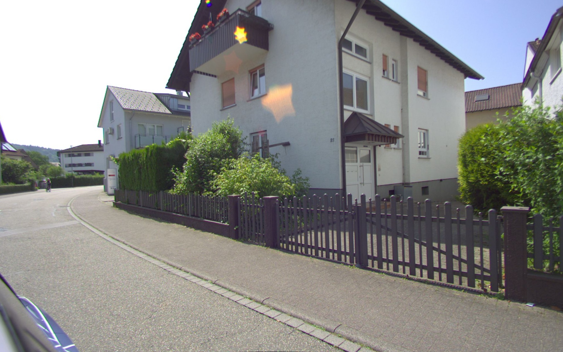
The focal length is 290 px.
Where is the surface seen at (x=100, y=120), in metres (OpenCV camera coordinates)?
(-19.26, -5.73, 31.82)

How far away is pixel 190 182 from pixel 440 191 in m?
12.5

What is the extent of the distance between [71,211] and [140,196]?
5910 millimetres

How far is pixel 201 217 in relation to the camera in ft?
26.2

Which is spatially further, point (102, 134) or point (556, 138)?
point (102, 134)

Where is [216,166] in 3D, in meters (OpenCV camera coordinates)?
(-1.81, -0.24, 8.72)

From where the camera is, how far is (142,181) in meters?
11.4

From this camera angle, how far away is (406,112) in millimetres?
12430

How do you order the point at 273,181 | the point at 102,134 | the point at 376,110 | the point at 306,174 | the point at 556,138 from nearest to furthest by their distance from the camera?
the point at 556,138, the point at 273,181, the point at 306,174, the point at 376,110, the point at 102,134

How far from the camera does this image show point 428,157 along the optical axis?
1365 cm

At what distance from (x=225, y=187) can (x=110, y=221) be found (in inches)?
236

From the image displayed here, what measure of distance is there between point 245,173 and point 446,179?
12.7m

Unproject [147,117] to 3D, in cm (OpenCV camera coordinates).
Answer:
(-1210, -524, 2723)

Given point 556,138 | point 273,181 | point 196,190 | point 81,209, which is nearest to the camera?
point 556,138

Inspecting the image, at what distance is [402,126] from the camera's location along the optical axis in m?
12.6

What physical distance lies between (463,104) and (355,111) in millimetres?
11219

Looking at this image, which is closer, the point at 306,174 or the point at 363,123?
the point at 363,123

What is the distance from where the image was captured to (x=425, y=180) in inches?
531

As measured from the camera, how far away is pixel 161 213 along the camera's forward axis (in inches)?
387

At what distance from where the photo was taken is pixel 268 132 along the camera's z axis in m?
12.0

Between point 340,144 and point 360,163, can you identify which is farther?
point 360,163

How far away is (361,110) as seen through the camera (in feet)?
35.5

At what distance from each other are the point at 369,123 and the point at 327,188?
2.58 metres
